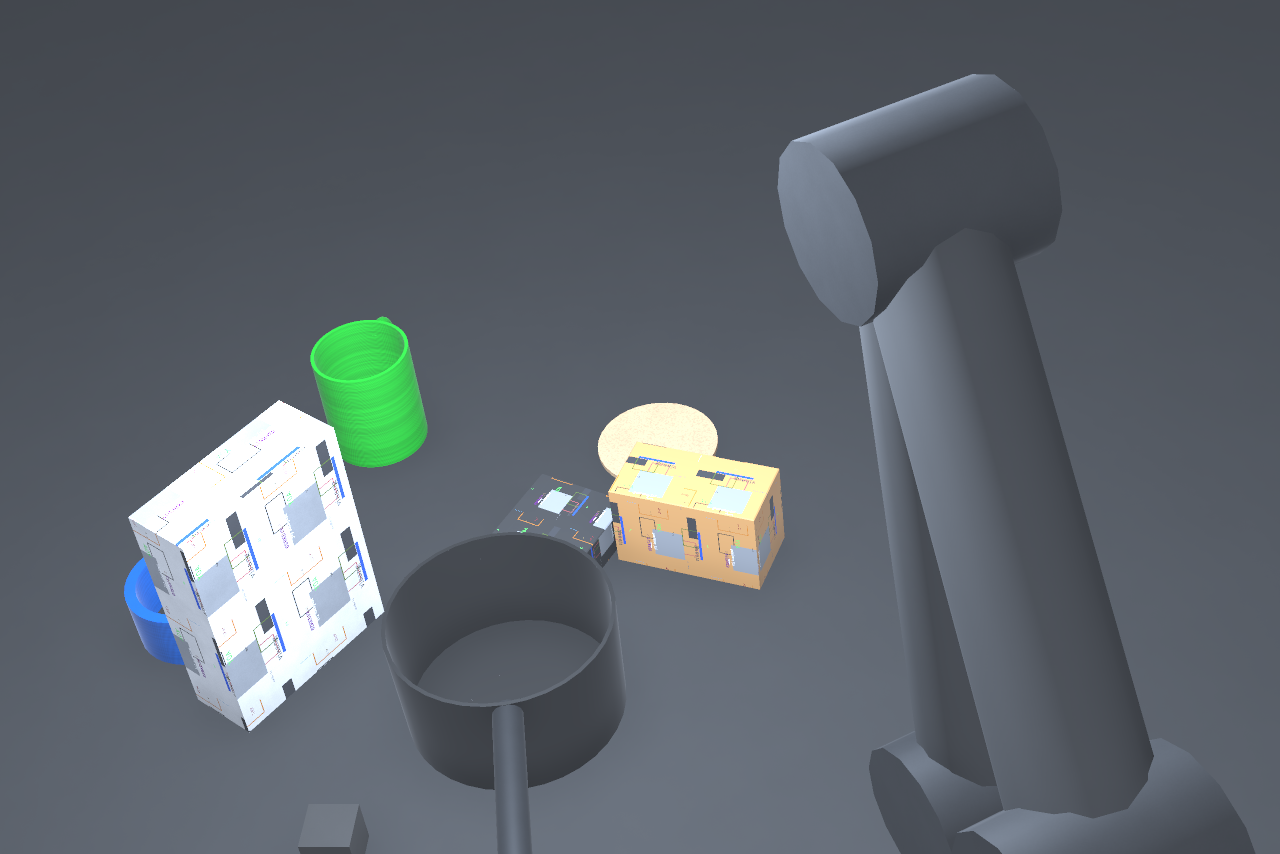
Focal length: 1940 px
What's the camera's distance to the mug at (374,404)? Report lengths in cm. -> roughly 163 centimetres
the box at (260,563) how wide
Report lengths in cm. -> roughly 16 centimetres
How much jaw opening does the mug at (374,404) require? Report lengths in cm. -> roughly 8 centimetres
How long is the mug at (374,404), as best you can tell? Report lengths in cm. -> roughly 13 centimetres
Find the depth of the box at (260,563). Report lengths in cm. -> roughly 140 centimetres
